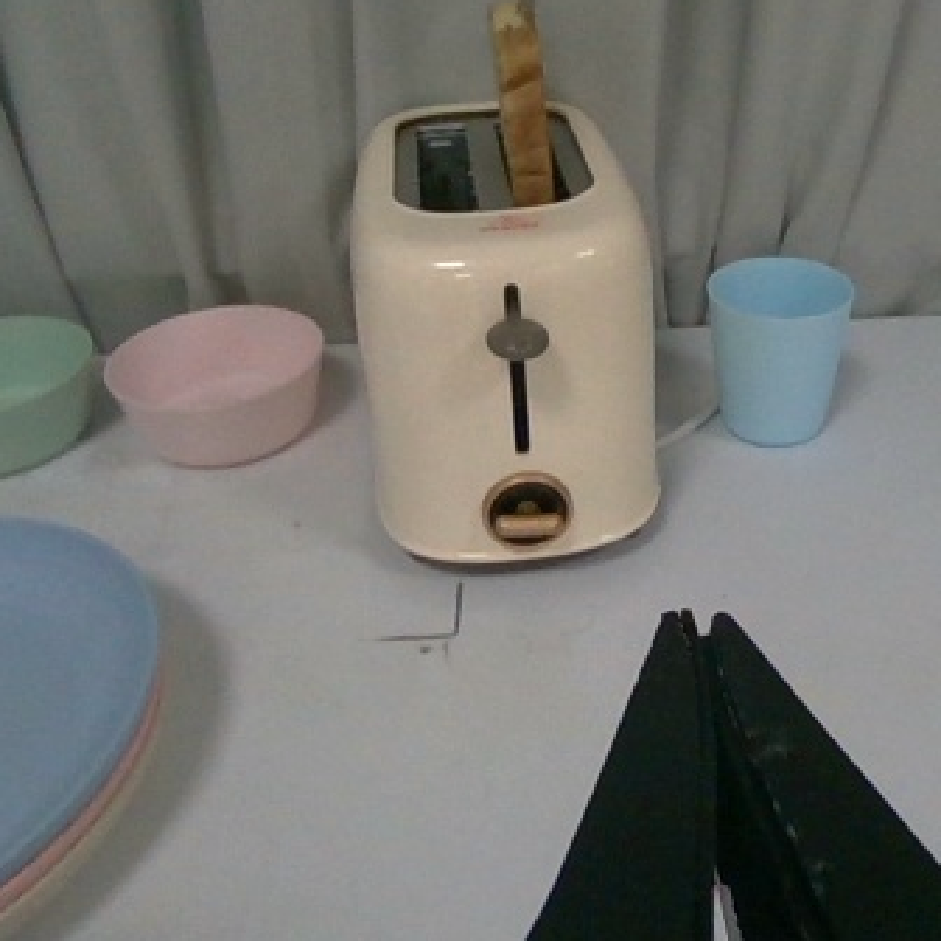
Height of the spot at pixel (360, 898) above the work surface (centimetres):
0.0
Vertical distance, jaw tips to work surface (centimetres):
26.7
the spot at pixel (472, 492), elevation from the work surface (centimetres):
5.6
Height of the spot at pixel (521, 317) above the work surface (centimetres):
13.8
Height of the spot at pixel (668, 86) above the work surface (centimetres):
17.2
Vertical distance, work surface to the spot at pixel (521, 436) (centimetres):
8.4
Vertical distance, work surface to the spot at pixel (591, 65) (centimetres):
18.8
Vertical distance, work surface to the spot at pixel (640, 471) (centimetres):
4.8
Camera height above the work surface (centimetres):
33.7
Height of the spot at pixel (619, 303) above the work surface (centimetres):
13.5
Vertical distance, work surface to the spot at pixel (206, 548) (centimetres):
0.0
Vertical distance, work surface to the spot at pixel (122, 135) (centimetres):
15.0
